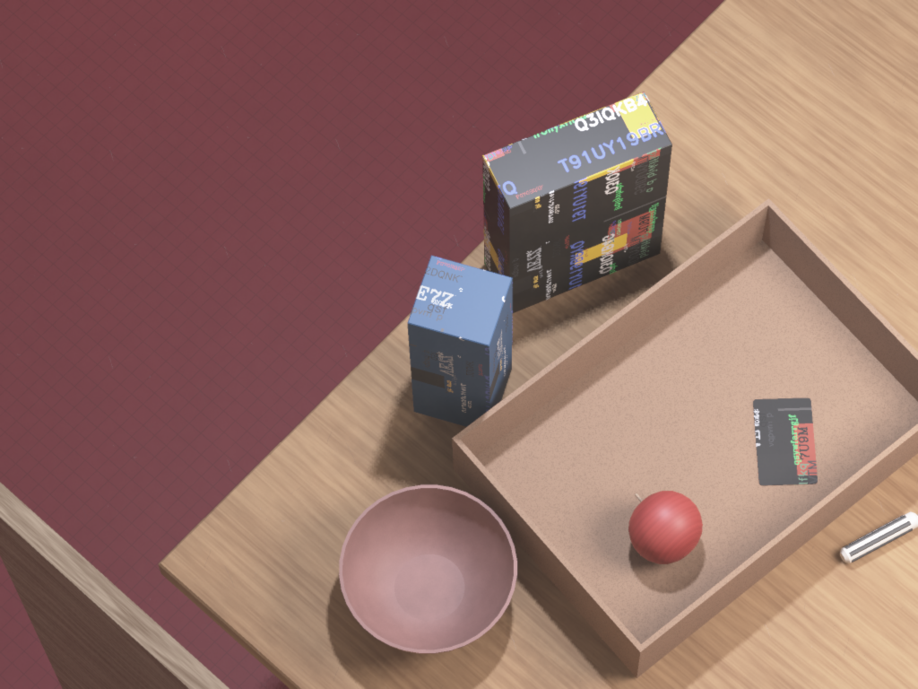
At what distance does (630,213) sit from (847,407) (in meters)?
0.27

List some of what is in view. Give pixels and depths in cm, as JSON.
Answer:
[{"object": "box", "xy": [576, 200], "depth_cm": 254.6}, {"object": "bowl", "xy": [428, 569], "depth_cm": 259.8}]

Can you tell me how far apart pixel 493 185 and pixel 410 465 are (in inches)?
11.26

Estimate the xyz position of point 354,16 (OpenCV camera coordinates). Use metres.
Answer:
(-0.130, -0.408, 3.562)

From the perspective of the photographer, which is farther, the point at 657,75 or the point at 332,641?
the point at 657,75

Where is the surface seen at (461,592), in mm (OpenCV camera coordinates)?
(2, 224, 2588)

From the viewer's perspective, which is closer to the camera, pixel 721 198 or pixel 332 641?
pixel 332 641

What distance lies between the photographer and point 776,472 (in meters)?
2.63

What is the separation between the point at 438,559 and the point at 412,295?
33.14 inches

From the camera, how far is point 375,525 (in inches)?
101.73

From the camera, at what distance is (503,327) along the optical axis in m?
2.53

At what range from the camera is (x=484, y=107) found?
3507mm

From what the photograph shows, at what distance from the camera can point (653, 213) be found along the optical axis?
264.1 cm

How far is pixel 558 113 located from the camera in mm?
3502

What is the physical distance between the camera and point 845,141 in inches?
109.30

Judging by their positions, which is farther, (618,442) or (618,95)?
(618,95)

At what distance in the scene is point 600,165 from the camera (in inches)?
99.21

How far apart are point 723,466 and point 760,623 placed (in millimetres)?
154
